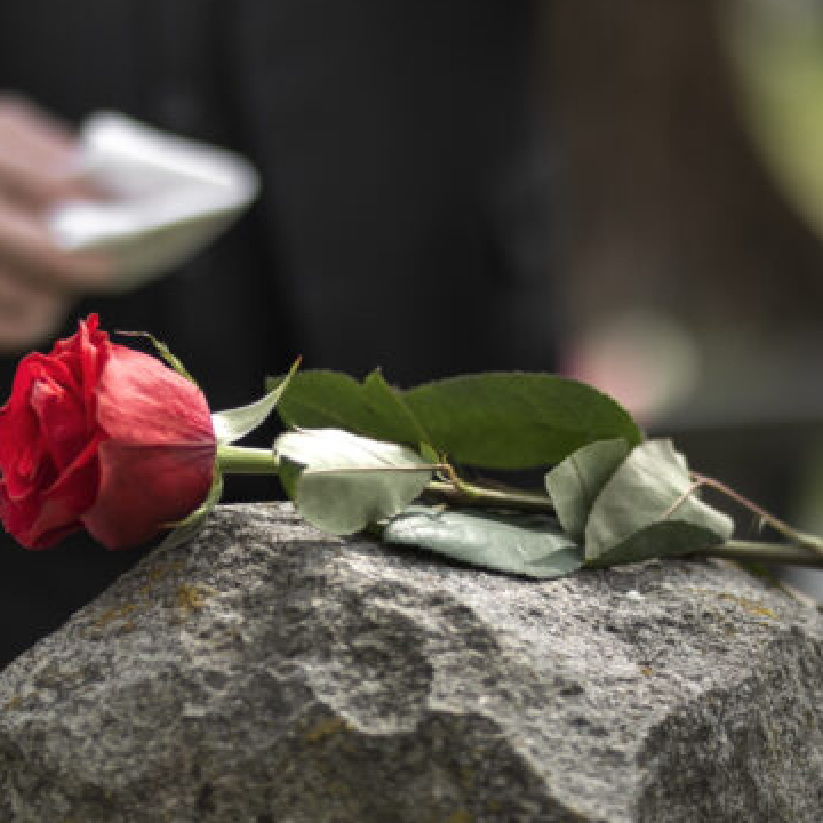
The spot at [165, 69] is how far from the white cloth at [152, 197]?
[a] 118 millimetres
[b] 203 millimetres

a

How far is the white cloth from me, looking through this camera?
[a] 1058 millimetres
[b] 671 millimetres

a

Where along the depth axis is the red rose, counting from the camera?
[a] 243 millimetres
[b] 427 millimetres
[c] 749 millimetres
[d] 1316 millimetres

c

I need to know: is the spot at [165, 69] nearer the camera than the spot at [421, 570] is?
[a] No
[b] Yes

a

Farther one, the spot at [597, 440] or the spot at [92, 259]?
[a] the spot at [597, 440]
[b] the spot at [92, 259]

b

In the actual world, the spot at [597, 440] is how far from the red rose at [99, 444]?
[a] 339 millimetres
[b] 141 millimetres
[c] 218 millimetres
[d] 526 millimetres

b

